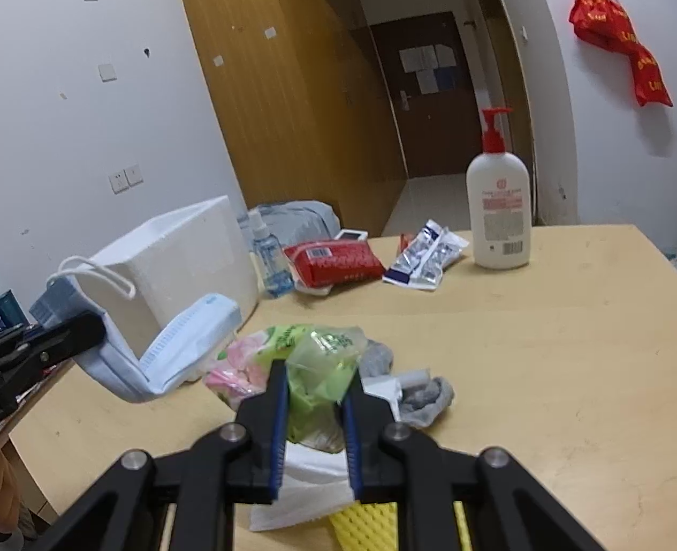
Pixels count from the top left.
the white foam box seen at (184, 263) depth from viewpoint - 0.3 m.
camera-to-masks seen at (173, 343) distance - 0.2 m.
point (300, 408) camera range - 0.1 m.
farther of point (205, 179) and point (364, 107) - Point (364, 107).
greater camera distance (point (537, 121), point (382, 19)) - Point (382, 19).
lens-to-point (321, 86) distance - 1.7 m.
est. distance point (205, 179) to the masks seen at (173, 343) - 1.7 m.
